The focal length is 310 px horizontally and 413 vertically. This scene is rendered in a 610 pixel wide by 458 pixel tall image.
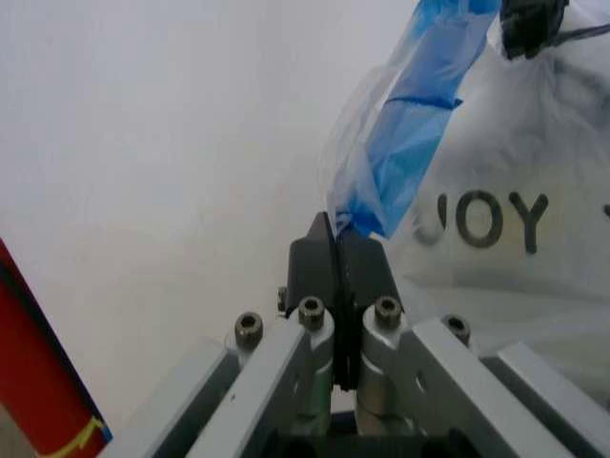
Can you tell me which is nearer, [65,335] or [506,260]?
[506,260]

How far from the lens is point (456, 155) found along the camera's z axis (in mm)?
393

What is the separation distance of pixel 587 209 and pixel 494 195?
12.5 cm

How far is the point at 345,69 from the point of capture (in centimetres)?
39.8

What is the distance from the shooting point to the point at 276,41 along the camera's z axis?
0.39 meters

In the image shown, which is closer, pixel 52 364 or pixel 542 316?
pixel 542 316

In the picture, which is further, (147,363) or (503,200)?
(147,363)

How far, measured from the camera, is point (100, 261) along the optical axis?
51.4 centimetres

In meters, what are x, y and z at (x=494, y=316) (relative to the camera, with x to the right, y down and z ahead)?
(0.275, 0.091, 0.445)

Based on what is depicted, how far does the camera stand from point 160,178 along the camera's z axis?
459 millimetres

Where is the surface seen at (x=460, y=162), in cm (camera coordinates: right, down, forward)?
(20.2, -6.6, 39.6)

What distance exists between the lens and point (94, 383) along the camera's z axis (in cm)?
62.1

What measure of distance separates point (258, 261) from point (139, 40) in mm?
281

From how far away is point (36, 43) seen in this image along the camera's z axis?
0.40 meters

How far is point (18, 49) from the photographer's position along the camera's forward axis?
1.310ft

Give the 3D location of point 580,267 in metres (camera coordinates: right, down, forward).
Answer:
(0.384, 0.036, 0.427)

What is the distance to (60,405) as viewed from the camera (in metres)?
0.63

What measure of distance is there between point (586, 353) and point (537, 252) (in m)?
0.14

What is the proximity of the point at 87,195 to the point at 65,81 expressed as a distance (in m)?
0.12

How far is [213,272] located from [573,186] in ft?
1.70

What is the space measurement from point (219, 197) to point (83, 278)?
0.27 m
